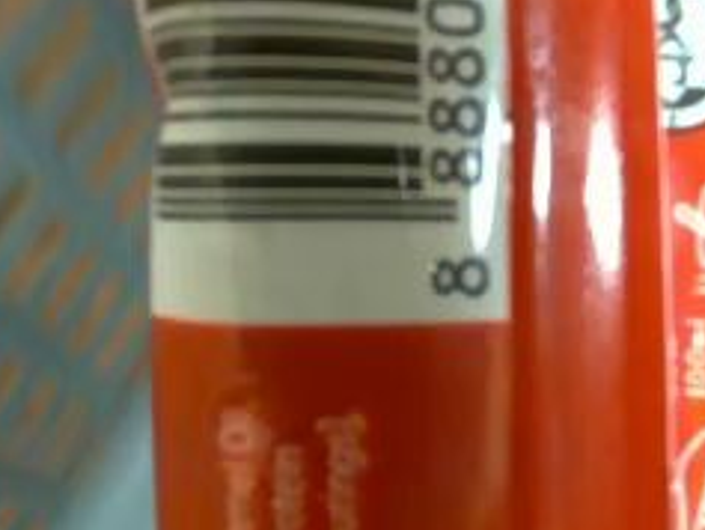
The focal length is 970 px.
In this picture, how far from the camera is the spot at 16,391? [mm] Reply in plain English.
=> Seen from the camera, the spot at 16,391 lies at a depth of 276 millimetres.
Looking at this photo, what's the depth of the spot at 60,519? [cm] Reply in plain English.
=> The range from the camera to the spot at 60,519 is 33.5 centimetres.
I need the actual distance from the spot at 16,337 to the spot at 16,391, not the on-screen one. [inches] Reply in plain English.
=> The vector from the spot at 16,337 to the spot at 16,391 has a length of 0.8 inches.
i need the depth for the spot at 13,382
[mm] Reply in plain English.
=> The spot at 13,382 lies at roughly 272 millimetres from the camera.
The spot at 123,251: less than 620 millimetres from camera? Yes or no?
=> yes
